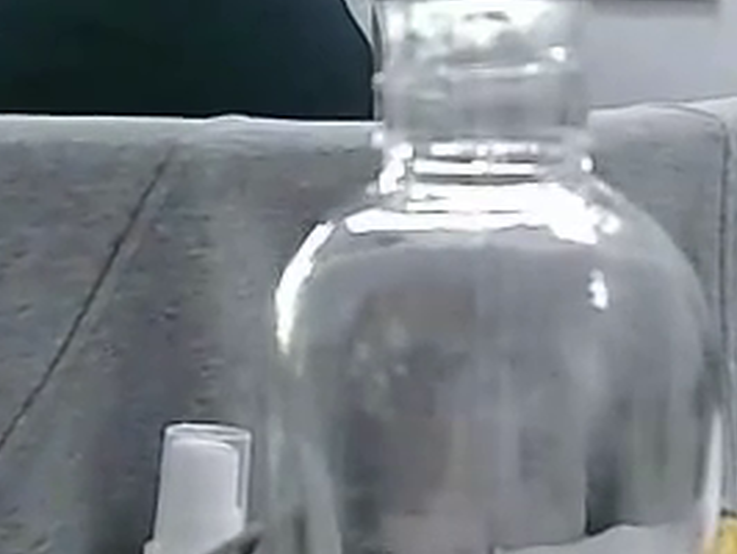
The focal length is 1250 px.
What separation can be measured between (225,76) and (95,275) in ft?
1.05

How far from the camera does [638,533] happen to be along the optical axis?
0.360 feet

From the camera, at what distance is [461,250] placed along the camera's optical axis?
0.10 m

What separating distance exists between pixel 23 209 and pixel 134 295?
49 millimetres

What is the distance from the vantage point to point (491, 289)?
0.10m

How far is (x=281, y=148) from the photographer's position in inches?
18.08

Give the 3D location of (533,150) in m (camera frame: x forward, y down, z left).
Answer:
(0.107, -0.011, -0.014)

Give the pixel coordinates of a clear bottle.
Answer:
(491, 458)

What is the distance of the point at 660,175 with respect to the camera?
0.50 meters

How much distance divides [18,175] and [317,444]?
35.2 cm

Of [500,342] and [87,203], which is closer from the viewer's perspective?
[500,342]

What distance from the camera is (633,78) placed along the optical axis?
9.258 feet

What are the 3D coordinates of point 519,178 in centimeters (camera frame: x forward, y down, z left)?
(10.7, -0.8, -1.3)

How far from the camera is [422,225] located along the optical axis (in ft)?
0.35

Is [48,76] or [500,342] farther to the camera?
[48,76]

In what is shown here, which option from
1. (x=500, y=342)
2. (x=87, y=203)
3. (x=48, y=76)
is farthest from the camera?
(x=48, y=76)

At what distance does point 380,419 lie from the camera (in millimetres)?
107

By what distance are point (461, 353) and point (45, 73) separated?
66.6 centimetres
